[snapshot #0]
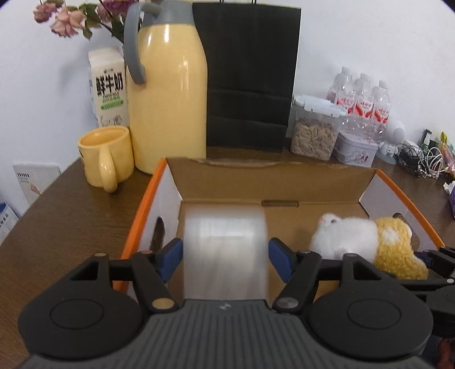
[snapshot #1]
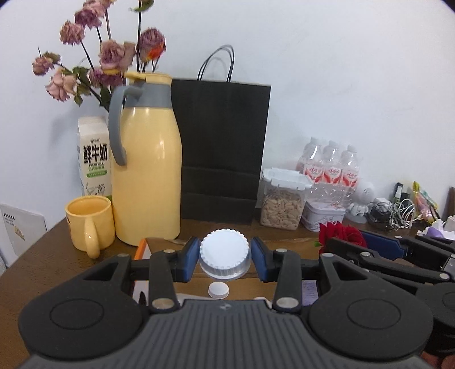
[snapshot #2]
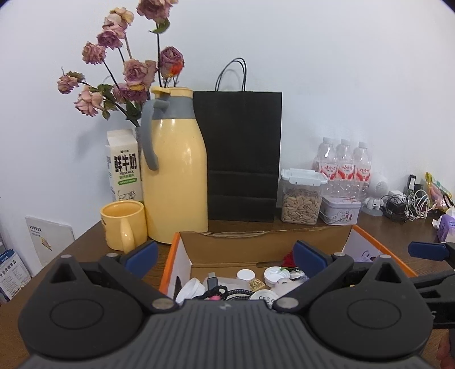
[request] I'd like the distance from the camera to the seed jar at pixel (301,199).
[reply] 505 millimetres.
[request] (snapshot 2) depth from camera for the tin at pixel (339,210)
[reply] 504 millimetres.
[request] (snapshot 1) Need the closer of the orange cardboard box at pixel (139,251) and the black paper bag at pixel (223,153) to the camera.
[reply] The orange cardboard box.
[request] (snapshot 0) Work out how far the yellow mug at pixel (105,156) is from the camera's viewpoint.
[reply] 267 millimetres.
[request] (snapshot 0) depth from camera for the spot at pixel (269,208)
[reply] 298 millimetres.
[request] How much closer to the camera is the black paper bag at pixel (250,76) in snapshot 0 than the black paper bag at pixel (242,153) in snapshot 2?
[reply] 126 millimetres.
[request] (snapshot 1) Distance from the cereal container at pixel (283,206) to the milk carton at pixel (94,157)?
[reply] 446 millimetres.
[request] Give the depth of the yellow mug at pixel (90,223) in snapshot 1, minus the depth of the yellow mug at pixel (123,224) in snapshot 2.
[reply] -55 millimetres.
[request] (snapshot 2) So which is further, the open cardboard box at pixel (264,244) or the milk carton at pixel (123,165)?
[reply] The milk carton.
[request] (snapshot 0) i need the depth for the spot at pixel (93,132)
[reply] 326 millimetres.
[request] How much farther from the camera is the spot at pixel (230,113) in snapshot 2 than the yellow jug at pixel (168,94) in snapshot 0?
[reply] 211 millimetres.
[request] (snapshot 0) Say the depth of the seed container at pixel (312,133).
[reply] 421 millimetres.
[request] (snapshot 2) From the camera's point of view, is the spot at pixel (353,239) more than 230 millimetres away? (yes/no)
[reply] Yes.
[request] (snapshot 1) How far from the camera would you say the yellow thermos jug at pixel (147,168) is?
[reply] 331 millimetres.
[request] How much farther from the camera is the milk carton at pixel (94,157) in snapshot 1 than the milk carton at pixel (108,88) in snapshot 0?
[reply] 55 millimetres.
